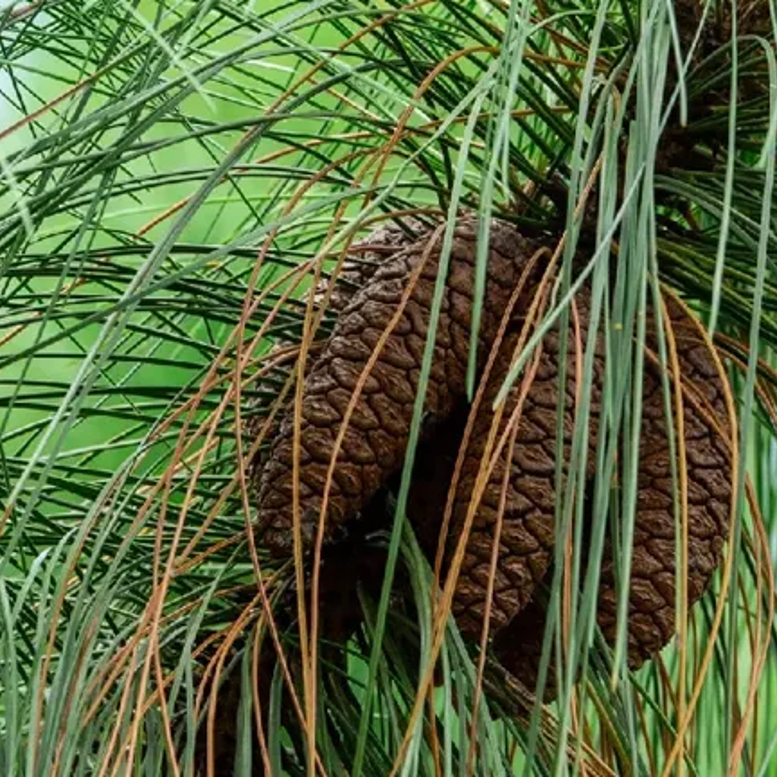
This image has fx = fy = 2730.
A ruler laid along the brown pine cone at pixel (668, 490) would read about 11 cm.
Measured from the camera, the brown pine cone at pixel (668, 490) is 87 cm away.
